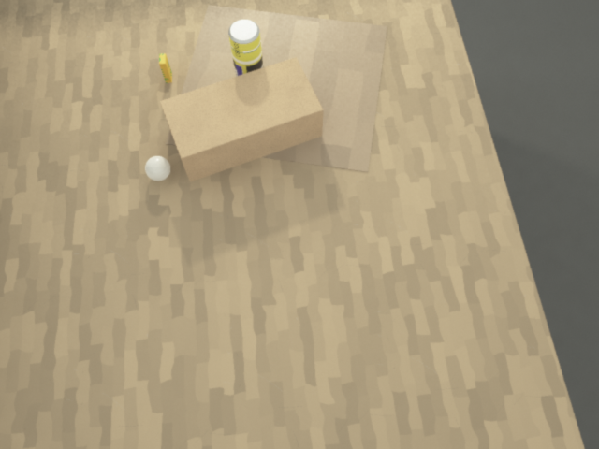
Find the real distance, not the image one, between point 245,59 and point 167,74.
170 mm
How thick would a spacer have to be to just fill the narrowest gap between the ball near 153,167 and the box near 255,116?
22 mm
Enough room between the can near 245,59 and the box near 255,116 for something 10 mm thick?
yes
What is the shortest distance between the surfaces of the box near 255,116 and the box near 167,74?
98 mm
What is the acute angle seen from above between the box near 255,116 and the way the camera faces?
69 deg
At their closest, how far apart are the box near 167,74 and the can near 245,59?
123 mm
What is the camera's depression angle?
66 deg
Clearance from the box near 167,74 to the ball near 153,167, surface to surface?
178 mm
